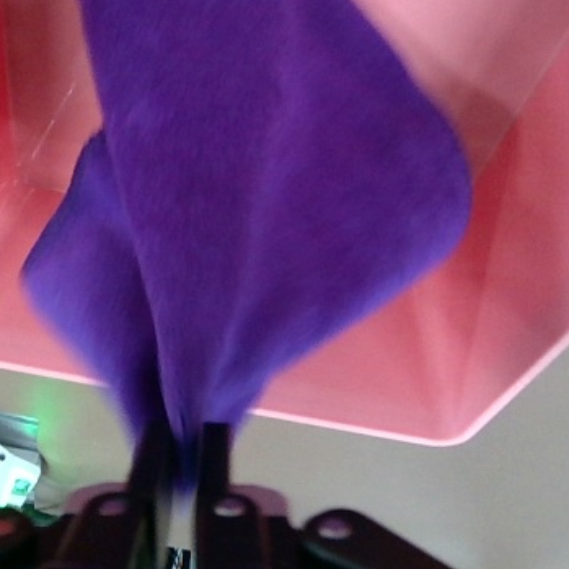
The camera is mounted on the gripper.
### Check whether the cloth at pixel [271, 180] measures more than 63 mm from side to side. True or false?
true

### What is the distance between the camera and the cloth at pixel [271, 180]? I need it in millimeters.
168

